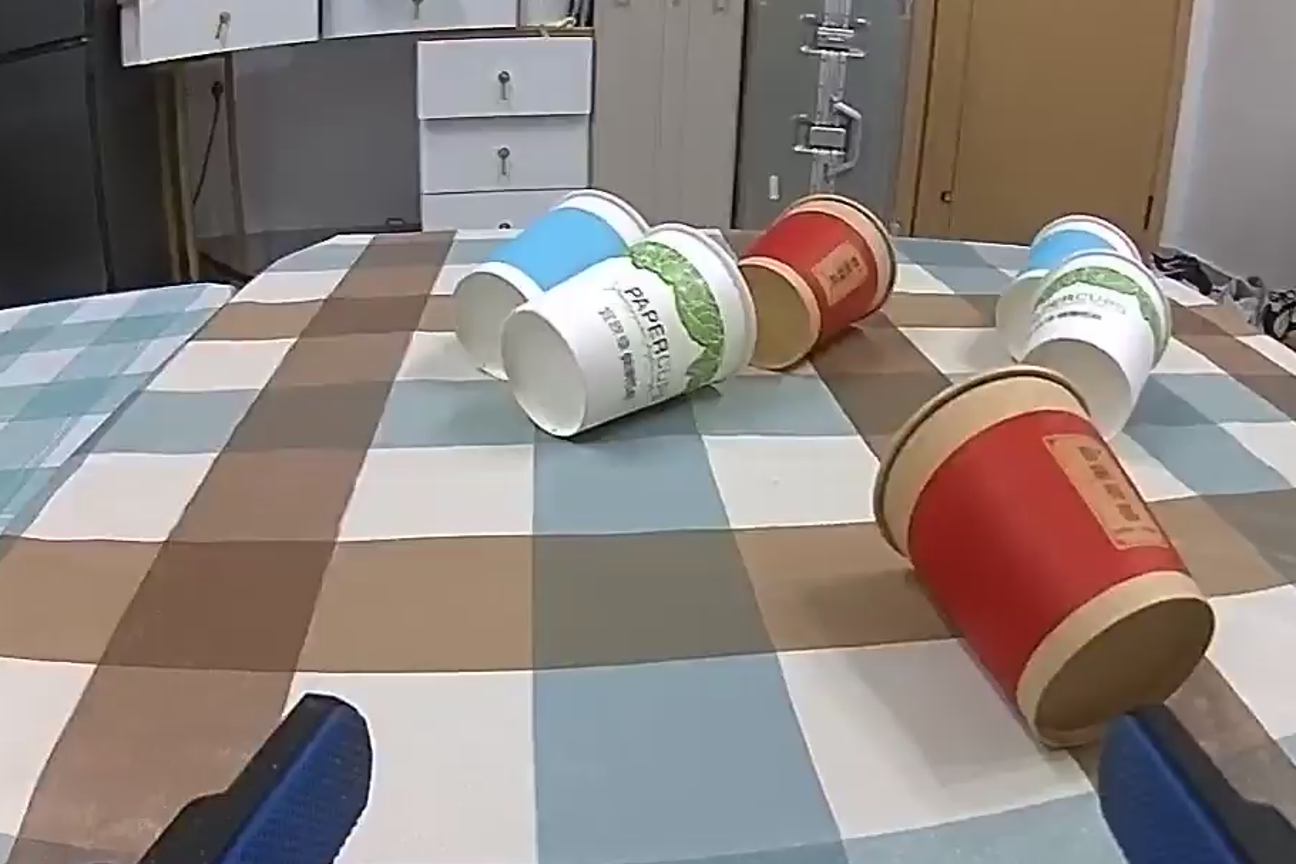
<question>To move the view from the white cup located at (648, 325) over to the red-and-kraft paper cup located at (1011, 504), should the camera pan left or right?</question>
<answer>Right.</answer>
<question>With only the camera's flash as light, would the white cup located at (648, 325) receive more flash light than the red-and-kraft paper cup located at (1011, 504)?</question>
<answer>No.</answer>
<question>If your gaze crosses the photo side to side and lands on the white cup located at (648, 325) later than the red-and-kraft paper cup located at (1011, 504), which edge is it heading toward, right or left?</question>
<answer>Left.</answer>
